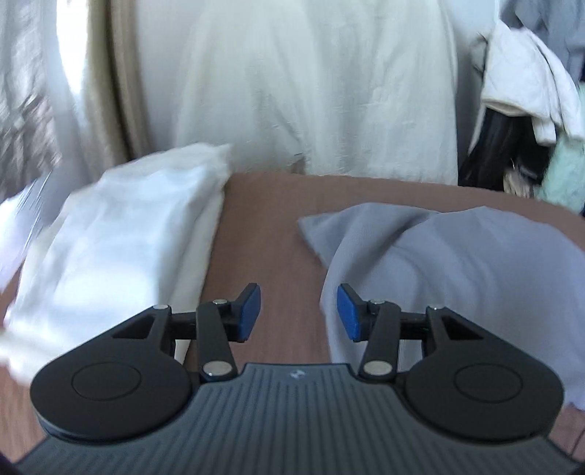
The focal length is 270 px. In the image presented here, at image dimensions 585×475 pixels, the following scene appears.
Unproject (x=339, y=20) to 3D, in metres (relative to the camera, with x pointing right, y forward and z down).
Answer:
(0.115, 0.525, -0.531)

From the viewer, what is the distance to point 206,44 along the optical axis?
0.593 metres

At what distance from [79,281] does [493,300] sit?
0.586 m

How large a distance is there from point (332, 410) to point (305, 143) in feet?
2.232

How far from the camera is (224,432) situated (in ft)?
0.136

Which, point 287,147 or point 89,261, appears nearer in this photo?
point 89,261

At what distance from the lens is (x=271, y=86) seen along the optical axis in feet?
2.043

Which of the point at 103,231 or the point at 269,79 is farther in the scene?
the point at 269,79

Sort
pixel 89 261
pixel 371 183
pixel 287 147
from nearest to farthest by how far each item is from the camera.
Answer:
pixel 89 261 < pixel 371 183 < pixel 287 147

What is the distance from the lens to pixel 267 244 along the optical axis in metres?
0.415

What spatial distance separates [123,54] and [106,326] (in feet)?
3.654

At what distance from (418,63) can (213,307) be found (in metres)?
0.764

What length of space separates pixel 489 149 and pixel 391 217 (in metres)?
0.635

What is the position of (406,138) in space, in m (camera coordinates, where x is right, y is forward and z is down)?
(0.306, 0.670, -0.258)

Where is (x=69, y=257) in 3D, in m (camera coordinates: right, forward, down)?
(-0.319, 0.291, 0.035)

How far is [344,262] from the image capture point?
36.7cm

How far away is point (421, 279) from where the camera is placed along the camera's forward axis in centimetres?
36.5

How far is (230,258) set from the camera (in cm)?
38.9

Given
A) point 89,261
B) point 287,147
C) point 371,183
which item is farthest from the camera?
point 287,147

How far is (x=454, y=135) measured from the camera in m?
0.651

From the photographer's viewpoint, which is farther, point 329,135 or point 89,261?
point 329,135

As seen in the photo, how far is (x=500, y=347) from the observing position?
0.191 feet

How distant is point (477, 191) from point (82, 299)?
813mm
